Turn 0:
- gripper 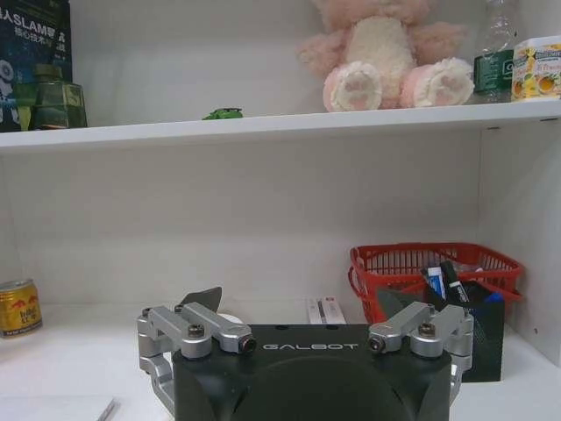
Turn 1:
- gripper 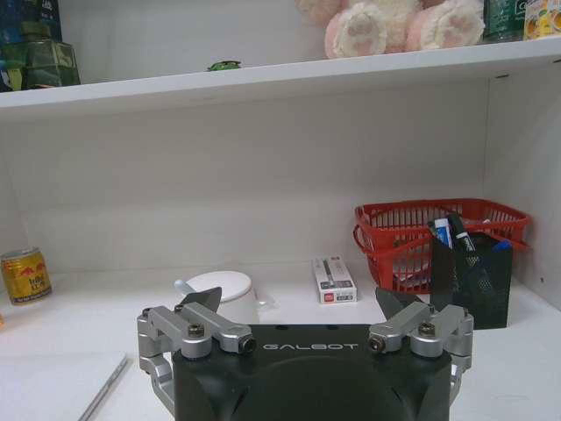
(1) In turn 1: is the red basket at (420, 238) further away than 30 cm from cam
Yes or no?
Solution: Yes
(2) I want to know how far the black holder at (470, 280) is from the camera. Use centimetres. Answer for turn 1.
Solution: About 42.4 cm.
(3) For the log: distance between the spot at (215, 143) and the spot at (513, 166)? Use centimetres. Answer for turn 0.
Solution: Best guess: 51.3 cm.
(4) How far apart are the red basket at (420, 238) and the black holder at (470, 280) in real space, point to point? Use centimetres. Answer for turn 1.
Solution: Looks like 9.1 cm.
